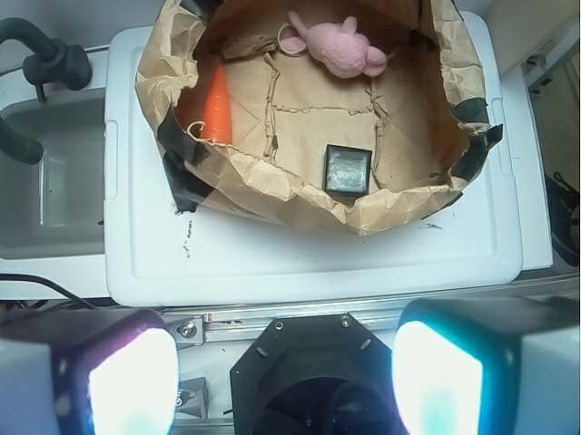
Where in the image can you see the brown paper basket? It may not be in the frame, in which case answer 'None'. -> x=272, y=195
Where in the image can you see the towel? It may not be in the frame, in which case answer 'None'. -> None
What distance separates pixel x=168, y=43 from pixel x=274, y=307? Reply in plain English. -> From pixel x=168, y=43 to pixel x=274, y=307 it is 23.9 cm.
